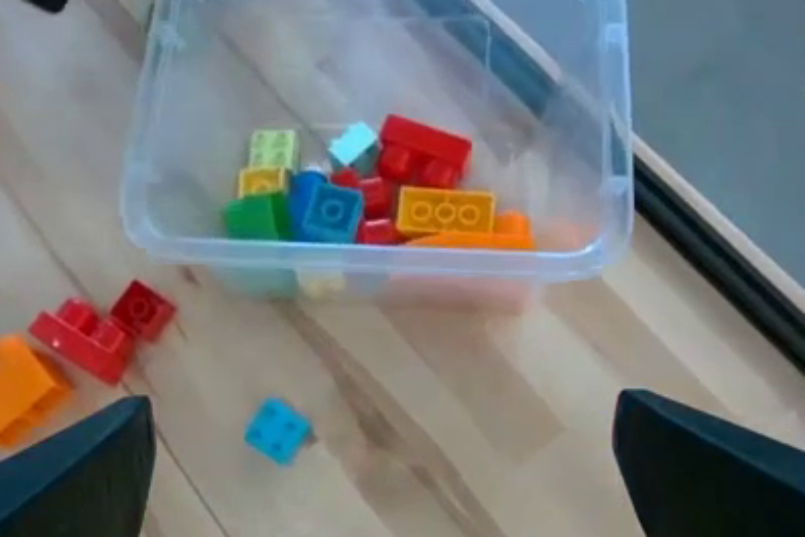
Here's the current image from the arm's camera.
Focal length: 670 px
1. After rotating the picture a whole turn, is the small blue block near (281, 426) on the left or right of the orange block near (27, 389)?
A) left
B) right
B) right
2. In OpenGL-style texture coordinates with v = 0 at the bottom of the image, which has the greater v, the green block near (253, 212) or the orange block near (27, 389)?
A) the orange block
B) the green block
B) the green block
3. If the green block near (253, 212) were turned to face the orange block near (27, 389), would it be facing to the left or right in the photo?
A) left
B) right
A) left
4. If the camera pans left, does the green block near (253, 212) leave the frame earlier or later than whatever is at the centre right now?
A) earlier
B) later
B) later
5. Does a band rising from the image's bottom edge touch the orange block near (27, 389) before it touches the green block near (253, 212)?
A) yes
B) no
A) yes
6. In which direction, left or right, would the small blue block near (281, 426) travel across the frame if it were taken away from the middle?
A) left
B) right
A) left
